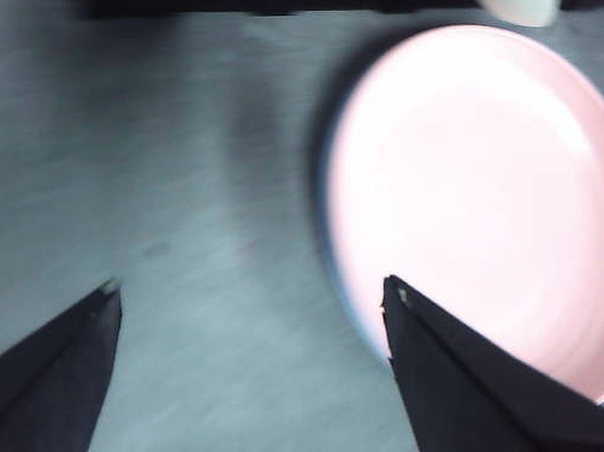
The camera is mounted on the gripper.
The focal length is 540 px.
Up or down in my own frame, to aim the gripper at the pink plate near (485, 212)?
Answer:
Go down.
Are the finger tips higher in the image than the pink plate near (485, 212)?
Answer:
No.
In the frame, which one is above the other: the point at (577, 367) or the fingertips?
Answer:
In the frame, the fingertips are above the point at (577, 367).
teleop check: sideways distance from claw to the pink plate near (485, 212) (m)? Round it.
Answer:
I'd say 0.13 m right.
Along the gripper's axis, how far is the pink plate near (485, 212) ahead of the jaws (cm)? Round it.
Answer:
17 cm from the fingertips.
